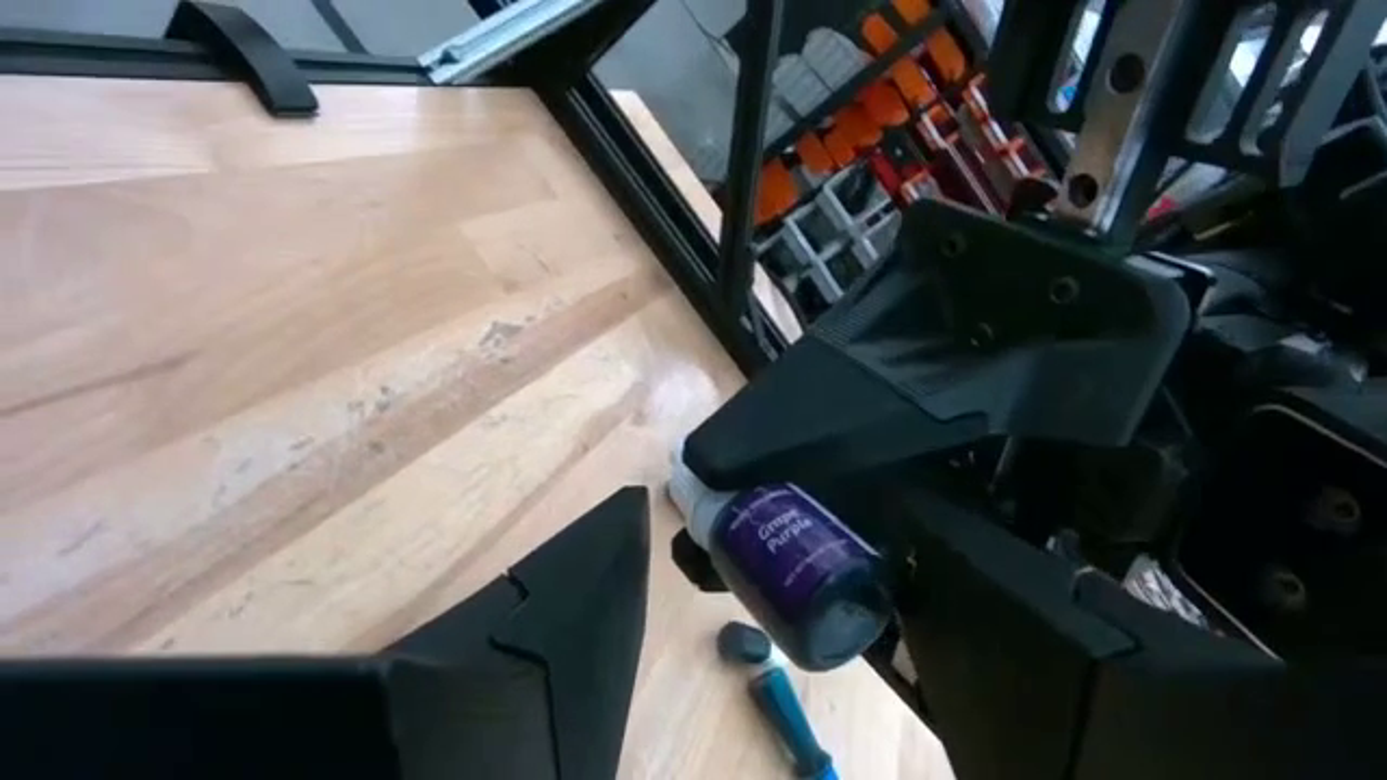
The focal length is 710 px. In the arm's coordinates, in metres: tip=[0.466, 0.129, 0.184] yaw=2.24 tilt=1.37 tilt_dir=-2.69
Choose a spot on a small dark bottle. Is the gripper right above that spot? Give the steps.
Small dark bottle: pixel (796, 564)
Where the gripper would land: (765, 513)
Gap right in the picture ≈ -0.003 m
Gap up in the picture ≈ -0.015 m
Picture right, in the arm's axes = (cos(yaw), sin(yaw)) = (cos(2.24), sin(2.24)) = (-0.620, 0.784)
Picture up, in the arm's axes = (-sin(yaw), cos(yaw)) = (-0.784, -0.620)
Move = gap right · picture right + gap up · picture up = -0.003 · (-0.620, 0.784) + (-0.015) · (-0.784, -0.620) = (0.014, 0.007) m
New position = tip + move = (0.466, 0.129) + (0.014, 0.007) = (0.480, 0.136) m
Length of the move = √(0.014² + 0.007²) = 0.016 m
Lined up (within 0.02 m)? 0.016 < 0.02, so yes
